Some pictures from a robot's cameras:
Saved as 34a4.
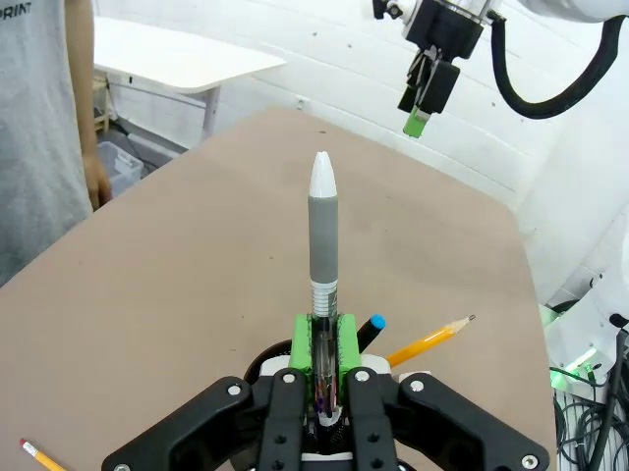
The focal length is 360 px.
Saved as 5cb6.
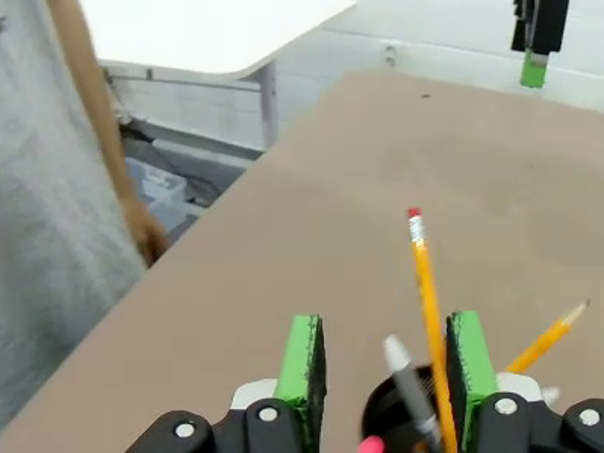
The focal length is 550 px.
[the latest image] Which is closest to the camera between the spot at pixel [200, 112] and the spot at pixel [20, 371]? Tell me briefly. The spot at pixel [20, 371], I think.
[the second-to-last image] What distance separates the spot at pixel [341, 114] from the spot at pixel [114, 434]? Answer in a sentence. My estimate is 1608 mm.
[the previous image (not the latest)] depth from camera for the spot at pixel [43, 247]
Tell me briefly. Approximately 358 mm.
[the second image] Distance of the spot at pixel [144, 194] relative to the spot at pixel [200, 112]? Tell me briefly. Somewhere around 518 mm.
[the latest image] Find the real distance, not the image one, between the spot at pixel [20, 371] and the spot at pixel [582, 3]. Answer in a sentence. My estimate is 1610 mm.
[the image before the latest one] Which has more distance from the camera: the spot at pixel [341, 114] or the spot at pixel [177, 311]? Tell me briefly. The spot at pixel [341, 114], I'd say.
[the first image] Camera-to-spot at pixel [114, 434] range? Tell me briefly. 202 mm or so.
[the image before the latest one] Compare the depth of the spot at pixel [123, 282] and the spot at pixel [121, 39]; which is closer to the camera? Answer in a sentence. Pretty sure it's the spot at pixel [123, 282].
